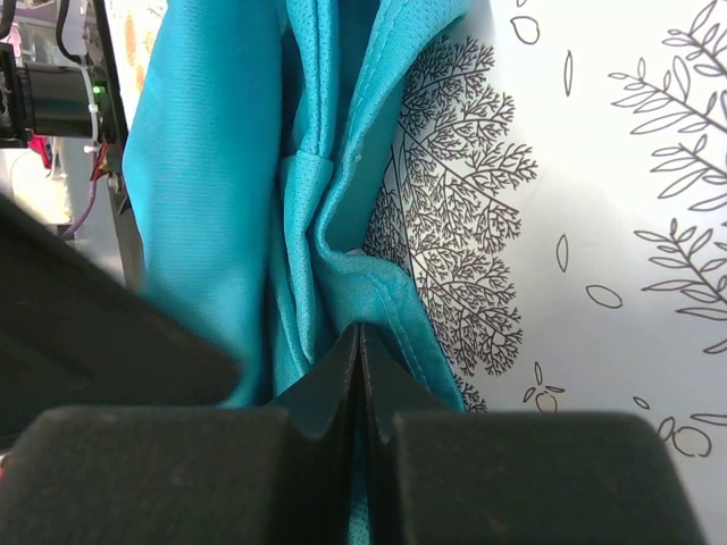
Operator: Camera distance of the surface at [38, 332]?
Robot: roughly 3.9 inches
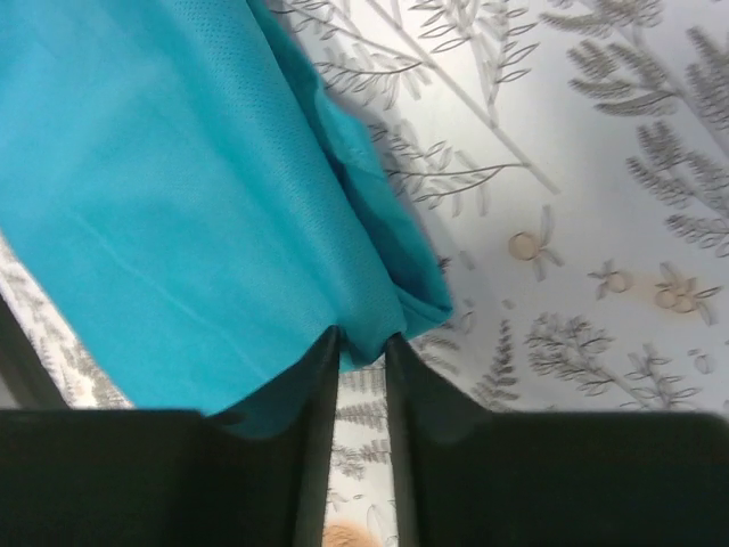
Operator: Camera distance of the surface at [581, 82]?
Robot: roughly 4.6 inches
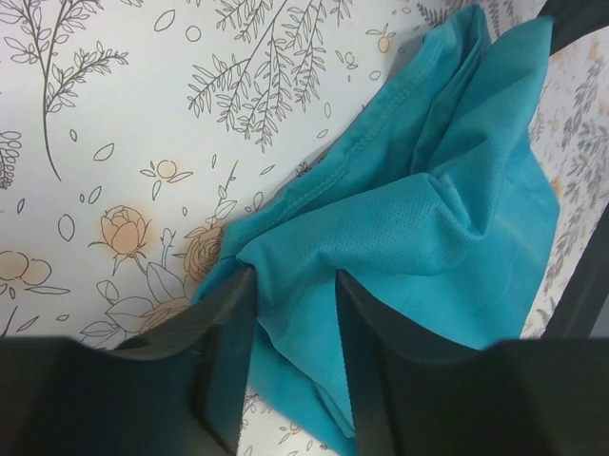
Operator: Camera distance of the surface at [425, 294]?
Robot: roughly 8.4 inches
